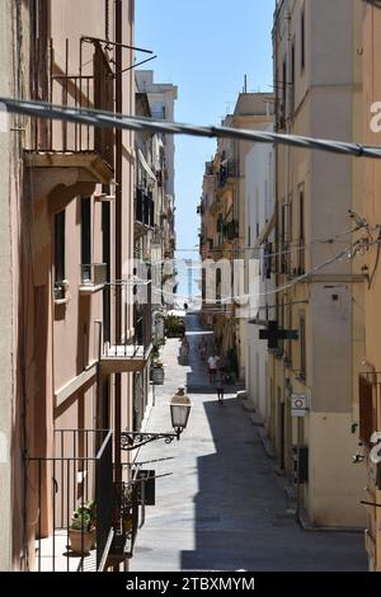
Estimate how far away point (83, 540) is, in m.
9.85
